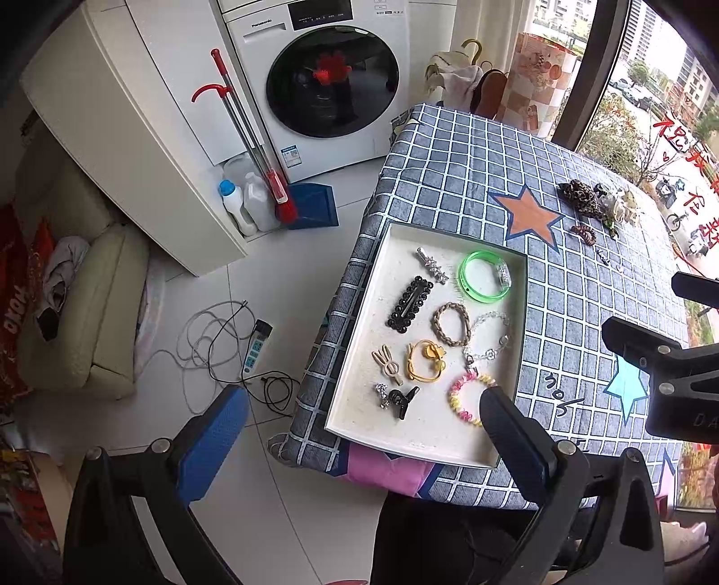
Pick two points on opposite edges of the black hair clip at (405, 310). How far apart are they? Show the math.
Real span ~ 8.0 cm
Opposite edges: (394, 329), (424, 279)
Span in the image = sqrt((424 - 394)**2 + (329 - 279)**2) = 58 px
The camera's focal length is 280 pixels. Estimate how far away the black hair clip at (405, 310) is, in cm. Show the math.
Distance = focal length * real span / span in the image = 280 * 8.0 / 58 = 38.6 cm
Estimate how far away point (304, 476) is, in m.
0.792
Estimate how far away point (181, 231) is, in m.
0.831
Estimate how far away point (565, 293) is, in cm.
35.6
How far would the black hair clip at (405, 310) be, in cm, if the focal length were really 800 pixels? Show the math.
Distance = focal length * real span / span in the image = 800 * 8.0 / 58 = 110.3 cm
